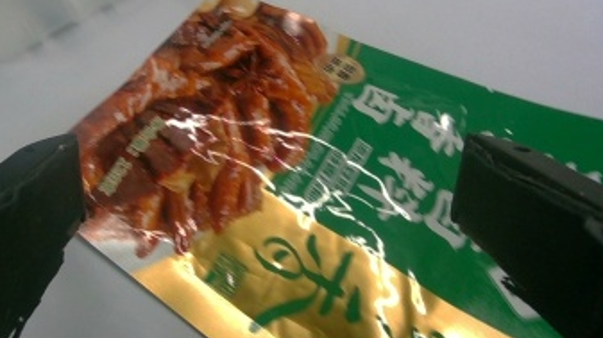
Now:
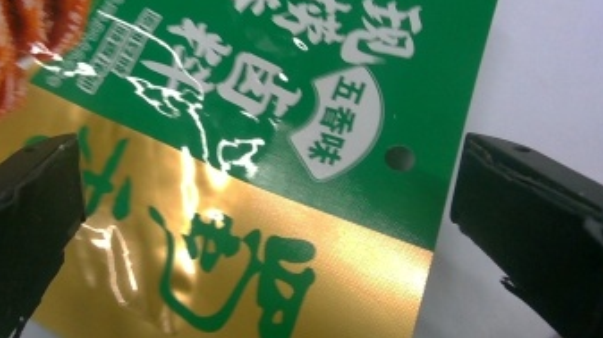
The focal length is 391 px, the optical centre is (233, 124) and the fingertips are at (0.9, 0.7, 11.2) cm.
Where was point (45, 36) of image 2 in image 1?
[274, 150]
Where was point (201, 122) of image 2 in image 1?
[412, 247]
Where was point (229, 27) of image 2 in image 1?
[429, 165]
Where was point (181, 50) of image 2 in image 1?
[392, 181]
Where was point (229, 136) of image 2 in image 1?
[437, 263]
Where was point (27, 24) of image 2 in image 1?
[258, 136]
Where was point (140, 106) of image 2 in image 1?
[359, 225]
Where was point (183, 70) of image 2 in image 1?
[394, 199]
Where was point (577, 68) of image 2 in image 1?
out of view
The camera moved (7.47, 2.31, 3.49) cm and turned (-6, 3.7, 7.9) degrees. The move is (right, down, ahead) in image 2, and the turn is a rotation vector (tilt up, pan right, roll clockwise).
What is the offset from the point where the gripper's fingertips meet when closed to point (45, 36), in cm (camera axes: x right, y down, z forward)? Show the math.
Match in image 1: (274, 150)
Lens distortion: small
Corrected for the turn = (274, 150) rotated by (6, -3.7, -7.9) degrees = (249, 105)
Disparity in x = 249 - 45 = 204 px
Pixels from centre = 249 - 233 = 16 px
Depth = (focal length * move right - pixels from centre * move ahead) / disparity = (391 * 7.47 - 16 * 3.49) / 204 = (2920.77 - 55.84) / 204 = 2864.93 / 204 = 14.0 cm
Right of the camera = (x - centre x) * depth / focal length = (45 - 233) * 14.0 / 391 = -6.7 cm
Down from the camera = (y - centre y) * depth / focal length = (36 - 124) * 14.0 / 391 = -3.2 cm
Offset = (right, down, depth) - fingertips = (-6.7, -3.2, 14.0) - (0.9, 0.7, 11.2) = (-7.6, -3.9, 2.8) cm
Between the fingers? no
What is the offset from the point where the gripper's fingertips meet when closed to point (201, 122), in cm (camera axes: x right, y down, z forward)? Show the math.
Match in image 1: (412, 247)
Lens distortion: small
Corrected for the turn = (412, 247) rotated by (6, -3.7, -7.9) degrees = (390, 178)
Disparity in x = 390 - 201 = 189 px
Pixels from centre = 390 - 233 = 157 px
Depth = (focal length * move right - pixels from centre * move ahead) / disparity = (391 * 7.47 - 157 * 3.49) / 189 = (2920.77 - 547.93) / 189 = 2372.84 / 189 = 12.6 cm
Right of the camera = (x - centre x) * depth / focal length = (201 - 233) * 12.6 / 391 = -1.0 cm
Down from the camera = (y - centre y) * depth / focal length = (122 - 124) * 12.6 / 391 = -0.1 cm
Offset = (right, down, depth) - fingertips = (-1.0, -0.1, 12.6) - (0.9, 0.7, 11.2) = (-1.9, -0.8, 1.4) cm
Between the fingers? maybe
